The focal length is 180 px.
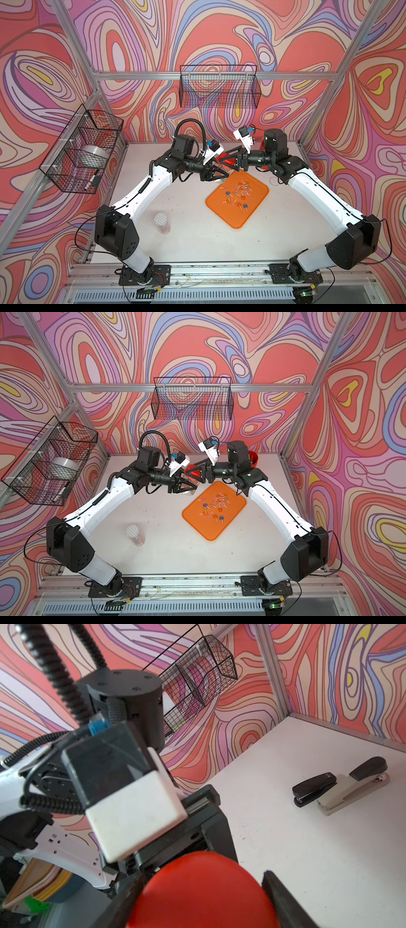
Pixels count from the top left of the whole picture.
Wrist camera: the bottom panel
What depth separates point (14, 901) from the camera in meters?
0.64

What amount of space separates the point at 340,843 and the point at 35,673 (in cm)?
85.4

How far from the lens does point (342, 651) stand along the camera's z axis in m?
0.46

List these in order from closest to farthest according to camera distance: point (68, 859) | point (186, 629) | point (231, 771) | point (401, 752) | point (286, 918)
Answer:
1. point (286, 918)
2. point (68, 859)
3. point (401, 752)
4. point (186, 629)
5. point (231, 771)

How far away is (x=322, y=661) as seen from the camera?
0.52 metres

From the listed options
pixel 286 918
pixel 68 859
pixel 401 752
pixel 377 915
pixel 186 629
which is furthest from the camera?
pixel 186 629

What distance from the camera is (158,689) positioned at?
15.5cm

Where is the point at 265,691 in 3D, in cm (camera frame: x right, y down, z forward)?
(25.0, -31.4, 72.9)

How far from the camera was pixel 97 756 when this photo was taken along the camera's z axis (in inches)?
3.02

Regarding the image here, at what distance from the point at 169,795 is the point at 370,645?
57.0 cm

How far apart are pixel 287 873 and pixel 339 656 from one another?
52.0 cm

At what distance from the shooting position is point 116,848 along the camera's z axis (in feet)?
0.23

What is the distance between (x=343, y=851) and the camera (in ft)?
1.18

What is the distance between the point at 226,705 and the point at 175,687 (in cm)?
20.9

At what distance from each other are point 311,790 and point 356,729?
278mm

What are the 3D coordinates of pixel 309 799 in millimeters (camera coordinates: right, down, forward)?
(267, 55, 454)

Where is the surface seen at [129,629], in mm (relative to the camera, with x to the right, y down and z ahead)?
(-211, -390, 527)

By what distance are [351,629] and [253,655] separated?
0.30 meters

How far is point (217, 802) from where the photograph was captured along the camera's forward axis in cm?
16.0

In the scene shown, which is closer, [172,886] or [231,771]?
[172,886]

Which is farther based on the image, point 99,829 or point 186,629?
point 186,629

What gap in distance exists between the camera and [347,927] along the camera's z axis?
294mm

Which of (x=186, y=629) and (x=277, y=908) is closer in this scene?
(x=277, y=908)
